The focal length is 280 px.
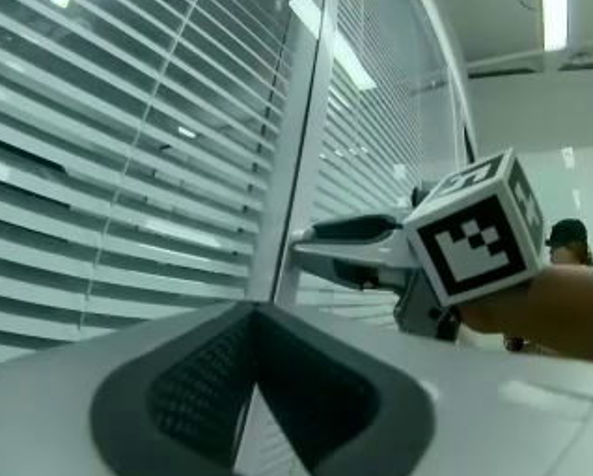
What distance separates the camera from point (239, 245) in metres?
0.275

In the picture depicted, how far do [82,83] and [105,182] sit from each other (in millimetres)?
73

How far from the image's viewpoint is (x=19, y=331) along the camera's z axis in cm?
13.3

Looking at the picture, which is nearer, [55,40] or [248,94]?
[55,40]

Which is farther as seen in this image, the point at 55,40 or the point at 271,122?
the point at 271,122

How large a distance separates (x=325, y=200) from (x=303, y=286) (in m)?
0.113

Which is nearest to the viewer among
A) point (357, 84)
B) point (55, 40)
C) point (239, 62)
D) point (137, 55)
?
point (55, 40)

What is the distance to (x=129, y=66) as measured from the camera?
0.532 feet

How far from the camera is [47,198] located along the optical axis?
14.0 centimetres

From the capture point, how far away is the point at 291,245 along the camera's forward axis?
29.1 centimetres

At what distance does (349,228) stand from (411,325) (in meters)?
0.099

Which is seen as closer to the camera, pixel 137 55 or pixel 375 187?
pixel 137 55

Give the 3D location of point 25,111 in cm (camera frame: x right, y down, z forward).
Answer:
(-16.9, -7.0, 11.5)

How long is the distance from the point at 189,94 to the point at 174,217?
10.6cm

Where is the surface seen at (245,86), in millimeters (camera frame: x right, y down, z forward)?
(-51, -153, 254)

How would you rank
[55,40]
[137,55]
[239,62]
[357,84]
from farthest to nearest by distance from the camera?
1. [357,84]
2. [239,62]
3. [137,55]
4. [55,40]

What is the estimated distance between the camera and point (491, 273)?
16.3 centimetres

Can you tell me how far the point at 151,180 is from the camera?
0.197 meters

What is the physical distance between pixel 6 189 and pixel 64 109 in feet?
0.214

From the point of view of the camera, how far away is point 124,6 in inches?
5.68

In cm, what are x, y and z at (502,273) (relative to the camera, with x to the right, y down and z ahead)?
(12.5, 2.7, 16.0)

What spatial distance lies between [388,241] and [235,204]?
0.143 meters

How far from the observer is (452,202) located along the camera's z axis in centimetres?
15.5
